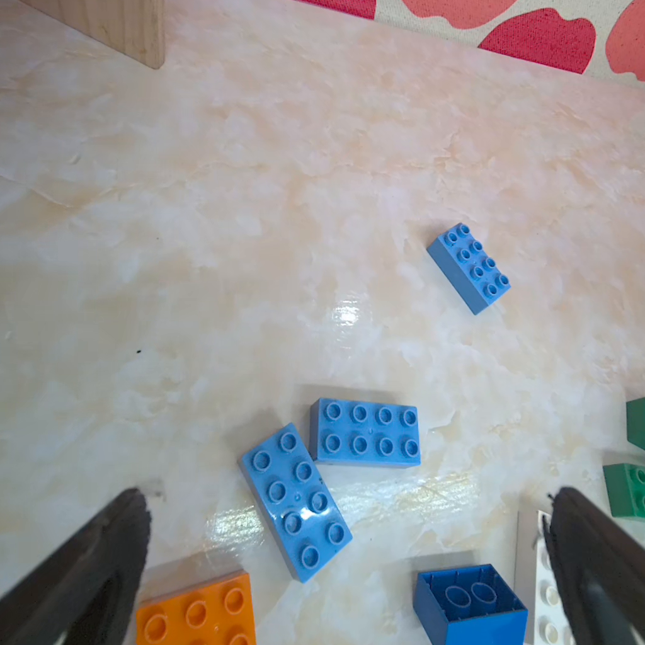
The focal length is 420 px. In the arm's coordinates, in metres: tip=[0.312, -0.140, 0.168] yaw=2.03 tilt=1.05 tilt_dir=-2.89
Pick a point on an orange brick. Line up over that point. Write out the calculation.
Orange brick: at (203, 620)
Where the gripper would land: (252, 525)
Error right in the image ~ -0.019 m
Error up in the image ~ -0.034 m
Image right, in the arm's axes = (cos(yaw), sin(yaw)) = (cos(2.03), sin(2.03)) = (-0.443, 0.896)
Image up, in the arm's axes = (-sin(yaw), cos(yaw)) = (-0.896, -0.443)
Move = error right * image right + error up * image up = -0.019 * (-0.443, 0.896) + (-0.034) * (-0.896, -0.443) = (0.039, -0.002) m
New position = tip + move = (0.312, -0.140) + (0.039, -0.002) = (0.351, -0.142) m
Distance to move = sqrt(0.039**2 + (-0.002)**2) = 0.039 m
Lined up already (within 0.02 m)? 0.039 >= 0.02, so no
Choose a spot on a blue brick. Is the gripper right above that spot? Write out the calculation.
Blue brick: at (286, 484)
Where the gripper would land: (252, 525)
Error right in the image ~ 0.014 m
Error up in the image ~ 0.018 m
Image right, in the arm's axes = (cos(yaw), sin(yaw)) = (cos(2.03), sin(2.03)) = (-0.443, 0.896)
Image up, in the arm's axes = (-sin(yaw), cos(yaw)) = (-0.896, -0.443)
Move = error right * image right + error up * image up = 0.014 * (-0.443, 0.896) + 0.018 * (-0.896, -0.443) = (-0.022, 0.005) m
New position = tip + move = (0.312, -0.140) + (-0.022, 0.005) = (0.290, -0.135) m
Distance to move = sqrt((-0.022)**2 + 0.005**2) = 0.023 m
Lined up (within 0.02 m)? 0.023 >= 0.02, so no
